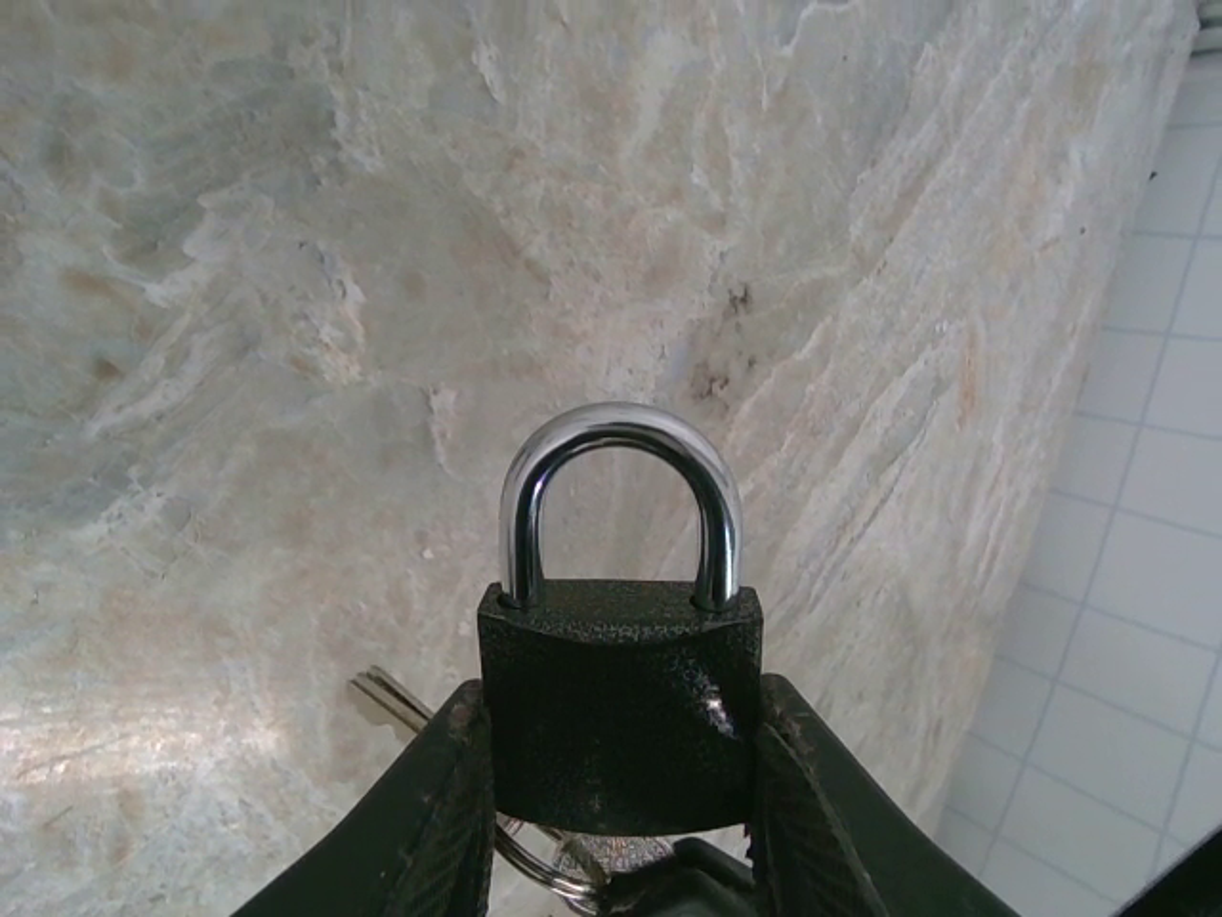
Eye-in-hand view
> Which is nearer to bumping into the bottom border of the picture: the black padlock or the silver shackle?
the black padlock
> Plotting raw top-origin pixel (x, y) centers on a standard y-up chart, which point sits nearer the chart's bottom, the silver shackle or the black padlock?
the silver shackle
